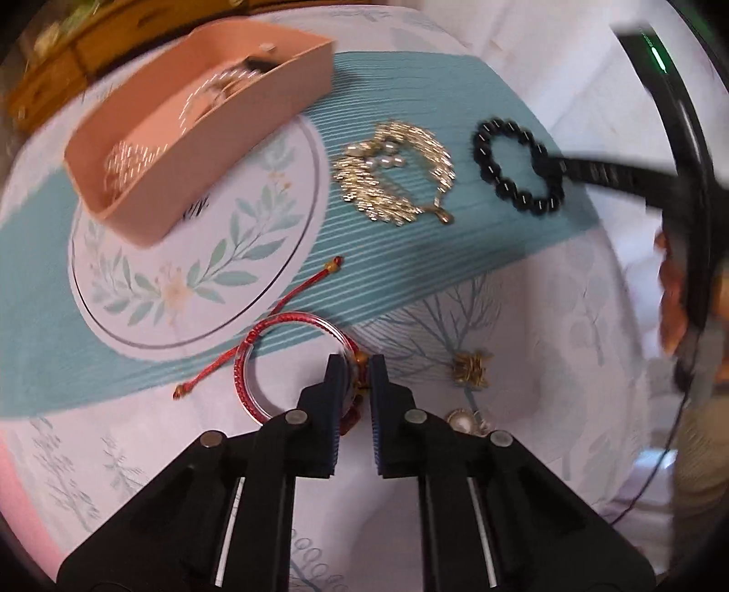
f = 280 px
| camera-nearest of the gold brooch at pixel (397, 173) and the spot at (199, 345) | spot at (199, 345) |
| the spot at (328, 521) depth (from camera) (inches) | 4.3 |
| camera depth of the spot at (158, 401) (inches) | 4.4 |
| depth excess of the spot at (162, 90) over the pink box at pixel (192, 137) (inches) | 1.7 |
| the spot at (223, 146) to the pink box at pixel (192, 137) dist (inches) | 1.0 |
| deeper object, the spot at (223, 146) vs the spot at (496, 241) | spot at (496, 241) |
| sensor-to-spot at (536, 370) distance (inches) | 5.6 |
